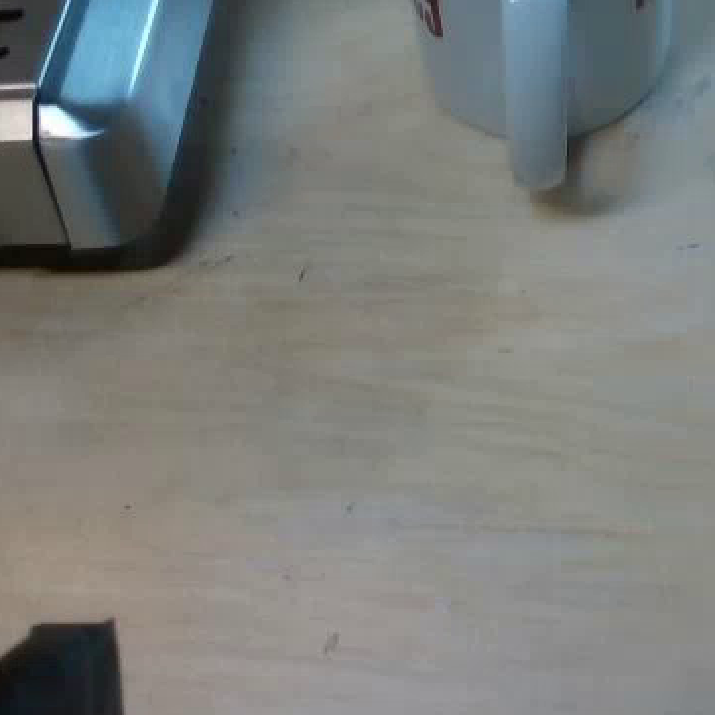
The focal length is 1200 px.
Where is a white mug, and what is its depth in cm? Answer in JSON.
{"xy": [542, 12], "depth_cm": 29.9}
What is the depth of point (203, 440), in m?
0.332
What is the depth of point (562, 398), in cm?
32.6
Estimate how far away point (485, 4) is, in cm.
33.0
